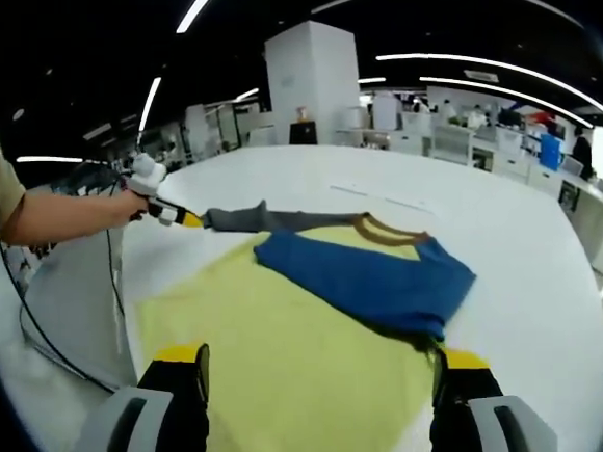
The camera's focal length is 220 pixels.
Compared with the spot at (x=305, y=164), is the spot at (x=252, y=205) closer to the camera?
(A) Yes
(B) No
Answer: A
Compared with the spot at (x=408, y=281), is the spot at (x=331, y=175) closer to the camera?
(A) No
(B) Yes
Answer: A
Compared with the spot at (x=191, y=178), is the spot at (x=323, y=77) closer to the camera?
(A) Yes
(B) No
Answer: B
